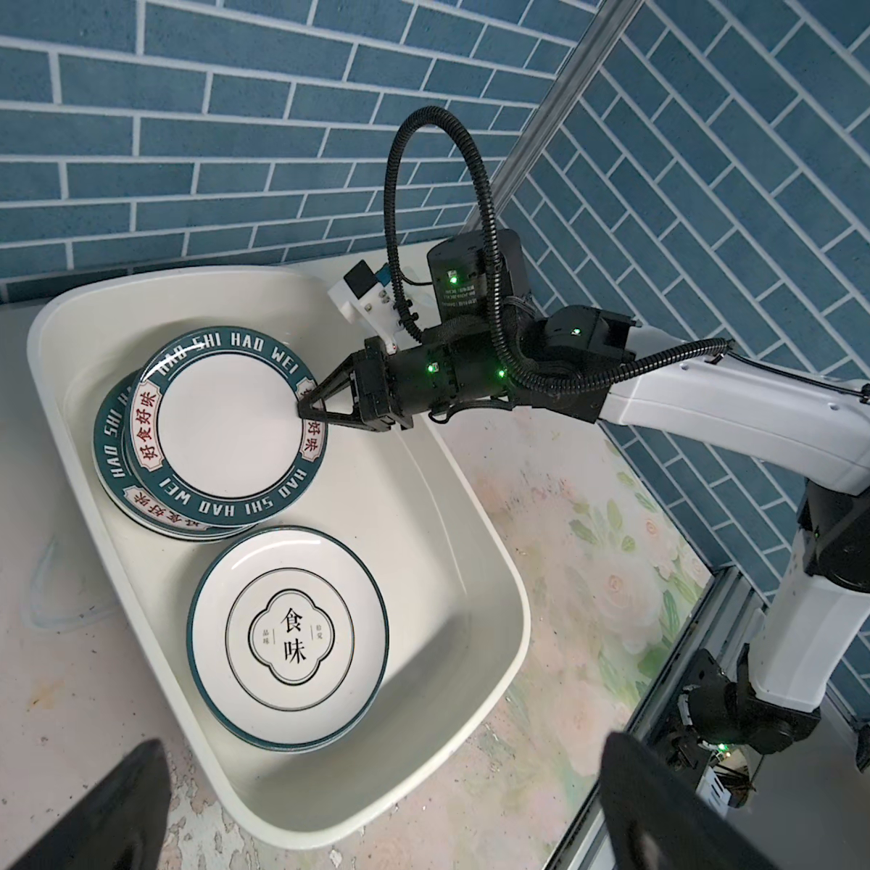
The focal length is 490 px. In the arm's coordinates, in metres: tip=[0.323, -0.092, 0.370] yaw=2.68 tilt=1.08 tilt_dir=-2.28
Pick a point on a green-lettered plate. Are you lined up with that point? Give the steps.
Green-lettered plate: pixel (226, 436)
Going straight down, the gripper lands at: (180, 793)
Error right in the image ≈ -0.017 m (measured parallel to the ground, though from here the point appears right of the landing spot)
Error up in the image ≈ 0.282 m
Image right, in the arm's axes = (cos(yaw), sin(yaw)) = (cos(2.68), sin(2.68)) = (-0.895, 0.445)
Image up, in the arm's axes = (-sin(yaw), cos(yaw)) = (-0.445, -0.895)
Move = error right × image right + error up × image up = -0.017 × (-0.895, 0.445) + 0.282 × (-0.445, -0.895) = (-0.110, -0.260) m
New position = tip + move = (0.323, -0.092) + (-0.110, -0.260) = (0.213, -0.352) m
Length of the move = √((-0.110)² + (-0.260)²) = 0.282 m
Lined up (within 0.02 m)? 0.282 ≥ 0.02, so no
